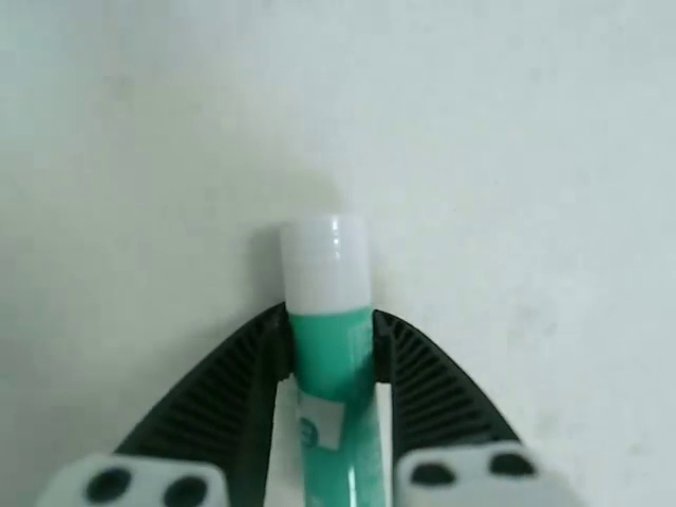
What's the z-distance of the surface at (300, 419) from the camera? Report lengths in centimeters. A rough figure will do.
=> 13 cm
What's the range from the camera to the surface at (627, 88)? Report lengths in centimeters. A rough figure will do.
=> 14 cm
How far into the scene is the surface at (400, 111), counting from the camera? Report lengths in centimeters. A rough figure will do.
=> 14 cm
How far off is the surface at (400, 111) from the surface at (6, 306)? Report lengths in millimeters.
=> 128 mm
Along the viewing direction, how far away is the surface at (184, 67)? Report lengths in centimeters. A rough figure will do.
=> 13 cm
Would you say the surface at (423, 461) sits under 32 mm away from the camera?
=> no
